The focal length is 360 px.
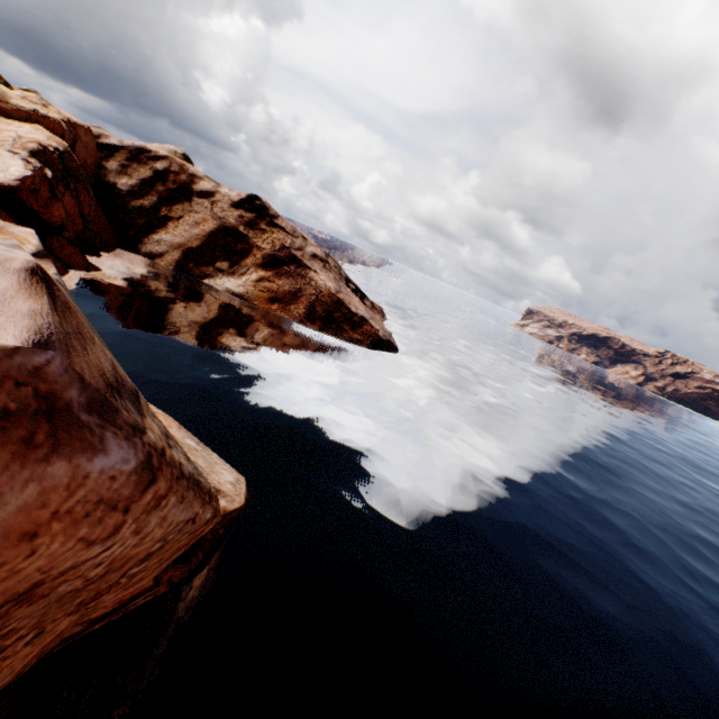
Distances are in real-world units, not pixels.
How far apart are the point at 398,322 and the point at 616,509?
38.4 metres

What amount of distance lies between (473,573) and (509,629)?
6.69 feet

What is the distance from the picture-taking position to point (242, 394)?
19156mm

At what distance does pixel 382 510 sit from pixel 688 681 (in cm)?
1236

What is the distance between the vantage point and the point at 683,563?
2105 centimetres

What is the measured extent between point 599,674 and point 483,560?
180 inches

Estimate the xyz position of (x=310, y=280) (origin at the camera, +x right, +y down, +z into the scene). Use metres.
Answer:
(-4.97, -8.06, 36.59)

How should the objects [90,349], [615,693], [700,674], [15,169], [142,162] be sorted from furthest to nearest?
[142,162] → [15,169] → [700,674] → [615,693] → [90,349]

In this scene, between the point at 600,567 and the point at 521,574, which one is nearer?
the point at 521,574

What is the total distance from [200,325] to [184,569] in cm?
2078

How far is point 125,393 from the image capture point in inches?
203

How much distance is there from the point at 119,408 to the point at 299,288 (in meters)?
32.7

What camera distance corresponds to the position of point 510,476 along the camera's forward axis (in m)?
22.7

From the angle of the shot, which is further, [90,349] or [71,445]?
[90,349]

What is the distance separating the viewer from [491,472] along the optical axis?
22203 millimetres

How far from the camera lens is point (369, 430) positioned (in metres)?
21.0

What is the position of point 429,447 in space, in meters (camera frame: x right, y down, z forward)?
(4.31, 5.41, 22.06)

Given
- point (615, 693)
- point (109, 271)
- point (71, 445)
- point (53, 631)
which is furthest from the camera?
point (109, 271)

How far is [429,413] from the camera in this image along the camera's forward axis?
1067 inches

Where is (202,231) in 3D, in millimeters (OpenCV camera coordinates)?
(-15735, -12802, 36094)

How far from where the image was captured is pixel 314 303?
1415 inches

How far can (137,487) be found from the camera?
4684 mm

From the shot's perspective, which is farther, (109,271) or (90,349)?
(109,271)
